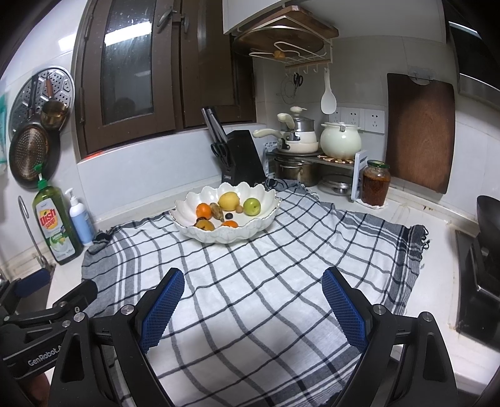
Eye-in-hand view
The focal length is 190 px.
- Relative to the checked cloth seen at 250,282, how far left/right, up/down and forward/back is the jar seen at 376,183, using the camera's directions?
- 40.4 centimetres right, then 22.2 centimetres up, then 19.6 centimetres forward
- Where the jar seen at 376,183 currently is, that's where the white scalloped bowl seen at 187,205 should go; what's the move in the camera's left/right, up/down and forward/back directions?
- 58.9 centimetres right, then 7.4 centimetres up, then 1.5 centimetres back
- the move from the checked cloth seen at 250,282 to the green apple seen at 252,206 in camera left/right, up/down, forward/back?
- 0.2 centimetres right, then 14.4 centimetres up, then 18.9 centimetres forward
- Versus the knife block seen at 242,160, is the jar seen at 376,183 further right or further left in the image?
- right
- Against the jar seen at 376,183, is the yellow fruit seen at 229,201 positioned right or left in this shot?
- left
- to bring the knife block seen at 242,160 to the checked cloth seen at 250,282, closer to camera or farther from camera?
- closer
